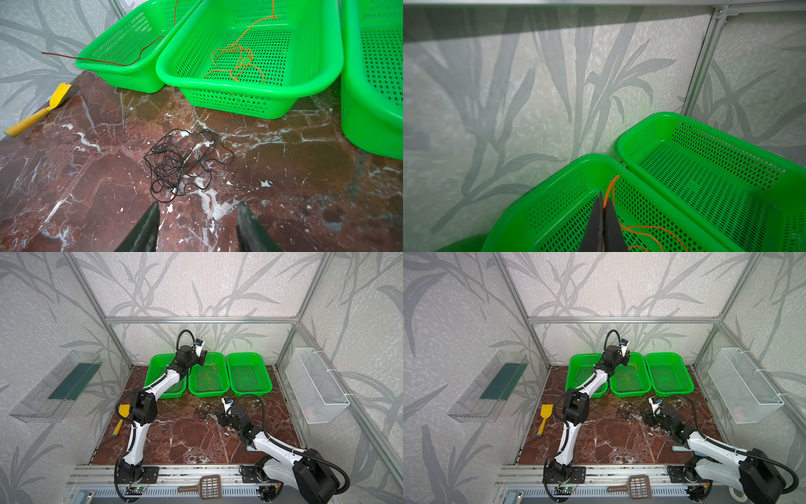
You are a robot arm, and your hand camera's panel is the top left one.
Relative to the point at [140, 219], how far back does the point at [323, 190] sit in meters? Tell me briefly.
That's about 0.104m.
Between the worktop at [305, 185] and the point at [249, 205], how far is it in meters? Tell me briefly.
Around 0.077m, point to point.
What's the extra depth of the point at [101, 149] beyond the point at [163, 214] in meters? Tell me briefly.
I'd say 0.100m.
